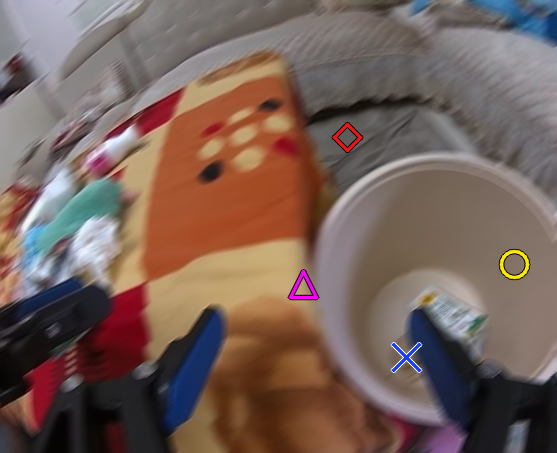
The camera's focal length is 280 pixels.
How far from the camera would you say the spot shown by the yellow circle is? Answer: The camera is 25.6 centimetres from the spot shown by the yellow circle.
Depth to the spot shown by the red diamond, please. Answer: The camera is 103.4 centimetres from the spot shown by the red diamond.
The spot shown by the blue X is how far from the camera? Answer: Roughly 36.5 centimetres from the viewpoint.
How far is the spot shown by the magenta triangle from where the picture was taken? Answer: Roughly 17.5 centimetres.
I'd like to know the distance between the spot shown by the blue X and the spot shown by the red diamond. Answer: Roughly 86.6 centimetres in a straight line.
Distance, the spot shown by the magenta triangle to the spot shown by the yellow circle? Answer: Roughly 28.4 centimetres.
